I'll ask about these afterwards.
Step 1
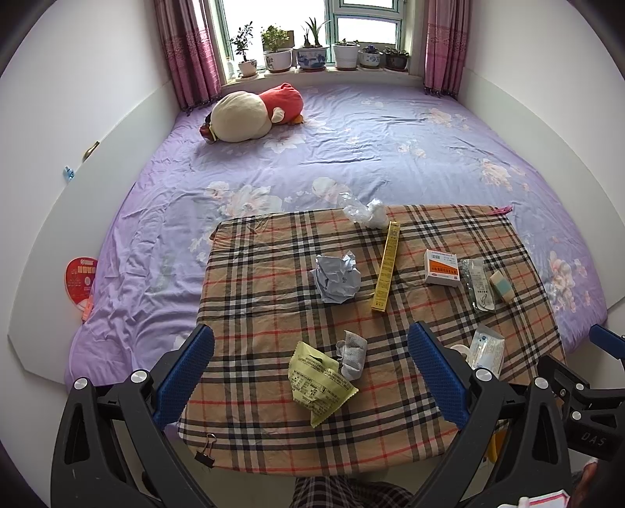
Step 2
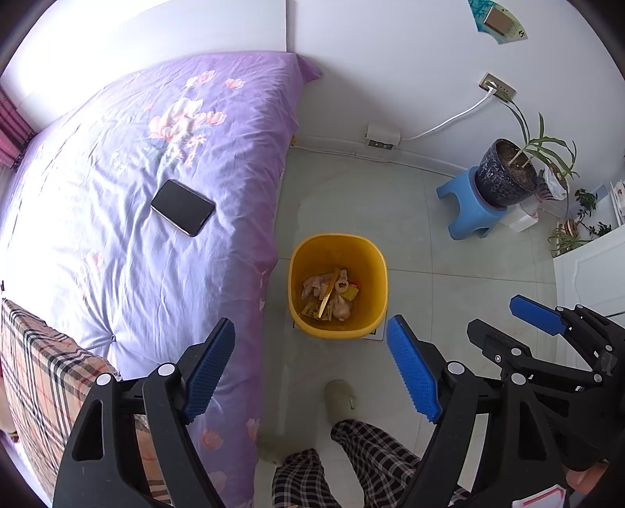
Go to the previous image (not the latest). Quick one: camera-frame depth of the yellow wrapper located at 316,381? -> Somewhere near 8.4 inches.
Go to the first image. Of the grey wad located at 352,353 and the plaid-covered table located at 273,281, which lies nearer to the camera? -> The grey wad is nearer.
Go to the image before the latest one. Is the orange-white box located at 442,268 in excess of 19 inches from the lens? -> no
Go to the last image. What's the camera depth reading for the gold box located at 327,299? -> It's about 25.9 inches away.
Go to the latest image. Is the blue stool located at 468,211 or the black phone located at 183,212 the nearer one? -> That would be the black phone.
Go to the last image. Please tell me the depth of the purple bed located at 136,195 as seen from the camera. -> 17.1 inches from the camera.
